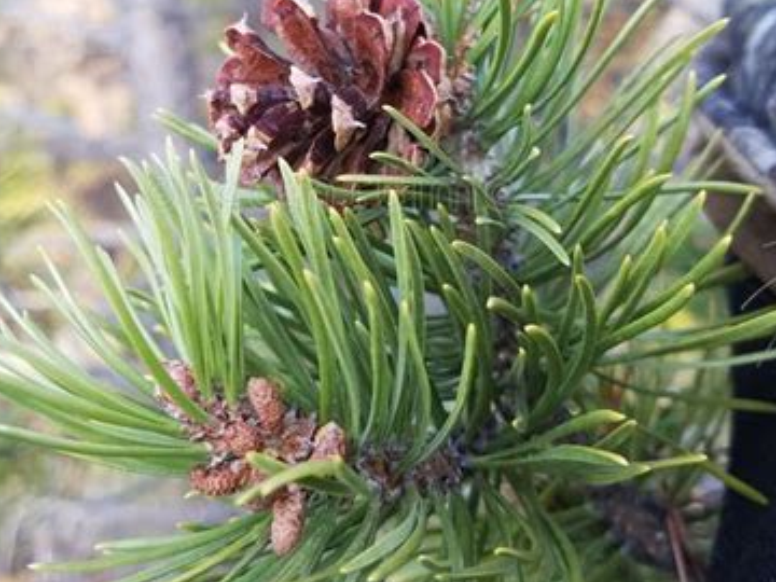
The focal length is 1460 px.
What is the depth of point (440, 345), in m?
0.27
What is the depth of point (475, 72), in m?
0.26
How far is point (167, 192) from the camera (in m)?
0.24
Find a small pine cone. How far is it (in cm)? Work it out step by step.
Pixel: (330, 82)
Endpoints: (212, 123), (440, 46)
Span in the image = √((440 - 212)² + (123 - 46)²) = 241 px
Physical span ≈ 4.0 cm
Depth = focal length · physical span / span in the image = 1460 · 4.0 / 241 = 24.2 cm
